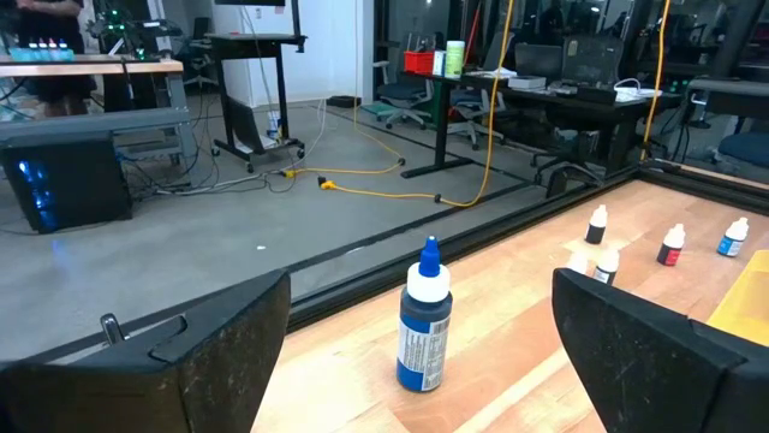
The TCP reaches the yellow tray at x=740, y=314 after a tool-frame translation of 26.6 cm to the right, 11.7 cm down and 16.3 cm forward.
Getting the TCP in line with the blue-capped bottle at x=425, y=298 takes 1.3 cm to the right and 7.4 cm down.
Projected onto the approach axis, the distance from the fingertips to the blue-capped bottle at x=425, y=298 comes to 11.6 cm.
